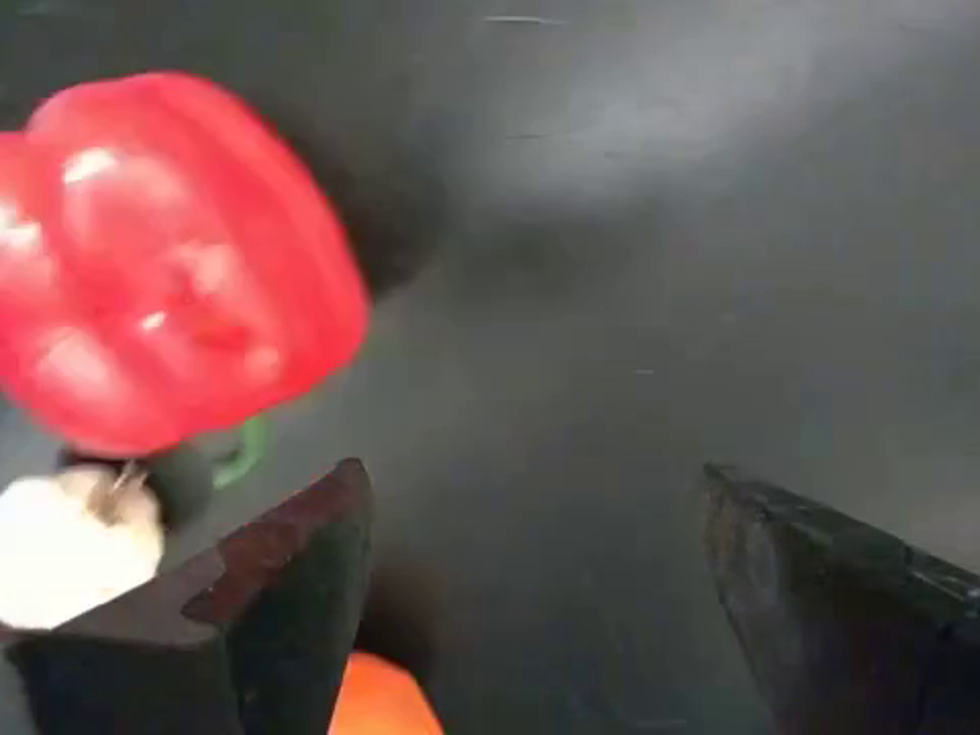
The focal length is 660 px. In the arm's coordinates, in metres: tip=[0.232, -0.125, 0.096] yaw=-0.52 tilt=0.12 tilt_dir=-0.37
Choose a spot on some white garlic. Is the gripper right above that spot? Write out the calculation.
White garlic: at (68, 550)
Spot straight below the gripper: (476, 330)
Gap right in the picture ≈ -0.116 m
Gap up in the picture ≈ -0.050 m
Picture right, in the arm's axes = (cos(yaw), sin(yaw)) = (cos(-0.52), sin(-0.52)) = (0.868, -0.497)
Picture up, in the arm's axes = (-sin(yaw), cos(yaw)) = (0.497, 0.868)
Move = gap right · picture right + gap up · picture up = -0.116 · (0.868, -0.497) + (-0.050) · (0.497, 0.868) = (-0.126, 0.014) m
Goal = tip + move = (0.232, -0.125) + (-0.126, 0.014) = (0.106, -0.111) m
Length of the move = √((-0.126)² + 0.014²) = 0.127 m
Lined up (within 0.02 m)? 0.127 ≥ 0.02, so no
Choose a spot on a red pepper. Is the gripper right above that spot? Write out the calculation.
Red pepper: at (150, 254)
Spot straight below the gripper: (476, 330)
Gap right in the picture ≈ -0.069 m
Gap up in the picture ≈ 0.034 m
Picture right, in the arm's axes = (cos(yaw), sin(yaw)) = (cos(-0.52), sin(-0.52)) = (0.868, -0.497)
Picture up, in the arm's axes = (-sin(yaw), cos(yaw)) = (0.497, 0.868)
Move = gap right · picture right + gap up · picture up = -0.069 · (0.868, -0.497) + 0.034 · (0.497, 0.868) = (-0.043, 0.064) m
Goal = tip + move = (0.232, -0.125) + (-0.043, 0.064) = (0.189, -0.061) m
Length of the move = √((-0.043)² + 0.064²) = 0.077 m
Lined up (within 0.02 m)? 0.077 ≥ 0.02, so no
